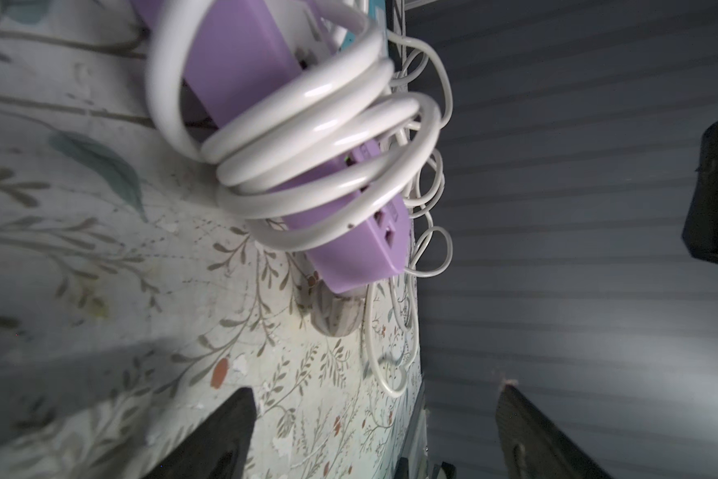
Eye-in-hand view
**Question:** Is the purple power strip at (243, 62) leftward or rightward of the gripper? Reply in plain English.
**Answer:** The side of the gripper that the purple power strip at (243, 62) is on is the left.

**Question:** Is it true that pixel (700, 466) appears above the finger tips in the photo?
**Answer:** No.

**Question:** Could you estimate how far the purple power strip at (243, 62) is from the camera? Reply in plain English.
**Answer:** The depth at the purple power strip at (243, 62) is 74 millimeters.

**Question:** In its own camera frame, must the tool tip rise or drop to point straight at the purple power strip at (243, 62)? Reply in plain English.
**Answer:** In the wrist camera frame, the gripper points at the purple power strip at (243, 62) by going up.

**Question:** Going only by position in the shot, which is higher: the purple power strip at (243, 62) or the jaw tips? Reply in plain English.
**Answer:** In the shot, the purple power strip at (243, 62) appears higher than the jaw tips.

